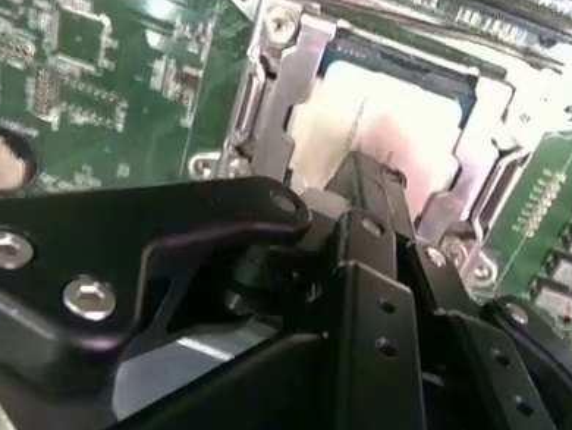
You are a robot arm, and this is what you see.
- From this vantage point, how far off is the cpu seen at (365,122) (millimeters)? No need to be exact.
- approx. 161 millimeters
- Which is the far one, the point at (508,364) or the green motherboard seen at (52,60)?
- the green motherboard seen at (52,60)
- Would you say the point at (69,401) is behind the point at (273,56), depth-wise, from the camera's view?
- no
